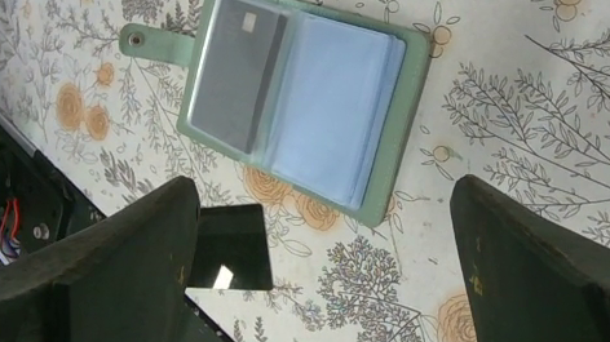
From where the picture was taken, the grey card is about 0.33 meters away.
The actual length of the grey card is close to 0.09 meters.
